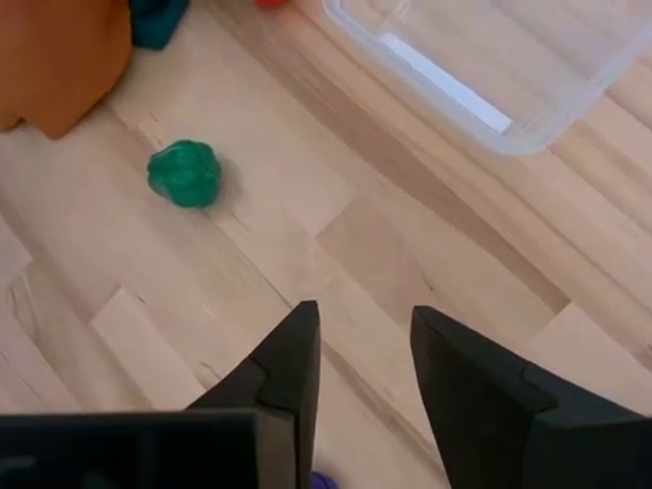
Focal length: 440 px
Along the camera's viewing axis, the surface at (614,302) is 28.5 cm out.
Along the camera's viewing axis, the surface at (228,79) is 35.8 cm out.
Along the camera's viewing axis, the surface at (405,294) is 31.2 cm out.
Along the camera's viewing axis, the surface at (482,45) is 32.1 cm out.
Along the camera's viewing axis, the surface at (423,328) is 9.4 cm out.
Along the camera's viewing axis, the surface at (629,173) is 29.2 cm out.
